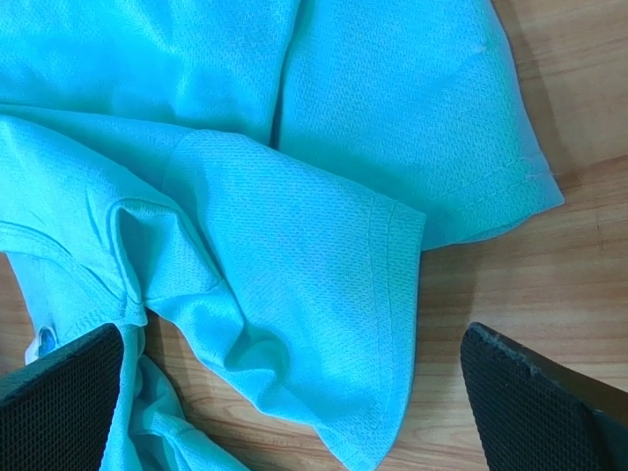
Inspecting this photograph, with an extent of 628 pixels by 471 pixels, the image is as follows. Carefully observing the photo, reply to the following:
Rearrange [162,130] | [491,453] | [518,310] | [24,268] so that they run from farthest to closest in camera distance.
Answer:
[24,268], [162,130], [518,310], [491,453]

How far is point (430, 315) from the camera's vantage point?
0.200 metres

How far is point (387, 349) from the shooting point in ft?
0.622

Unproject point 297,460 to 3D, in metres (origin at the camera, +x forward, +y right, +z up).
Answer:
(0.246, -0.007, -0.100)

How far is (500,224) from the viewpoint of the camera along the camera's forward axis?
0.574 ft

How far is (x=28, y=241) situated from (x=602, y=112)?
0.225 metres

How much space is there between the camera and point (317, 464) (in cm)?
24.0

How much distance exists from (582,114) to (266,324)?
0.131 m

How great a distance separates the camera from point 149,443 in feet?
0.877

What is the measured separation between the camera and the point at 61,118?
0.225 m

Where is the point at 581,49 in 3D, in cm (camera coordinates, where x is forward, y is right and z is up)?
(16.2, 7.4, 5.2)

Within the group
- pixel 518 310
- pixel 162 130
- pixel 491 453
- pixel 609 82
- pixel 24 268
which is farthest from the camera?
pixel 24 268

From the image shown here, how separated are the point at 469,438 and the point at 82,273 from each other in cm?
16.9

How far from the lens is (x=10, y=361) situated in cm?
37.3

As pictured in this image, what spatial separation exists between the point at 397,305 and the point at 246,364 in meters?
0.075

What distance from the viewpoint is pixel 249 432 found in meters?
0.259

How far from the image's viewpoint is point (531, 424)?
0.339ft

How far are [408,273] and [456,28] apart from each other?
0.243 ft

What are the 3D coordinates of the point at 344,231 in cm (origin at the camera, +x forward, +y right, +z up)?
(18.4, 1.0, 0.1)

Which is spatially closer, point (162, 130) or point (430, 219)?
point (430, 219)

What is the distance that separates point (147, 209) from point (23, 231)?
0.277 feet

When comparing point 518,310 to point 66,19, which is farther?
point 66,19
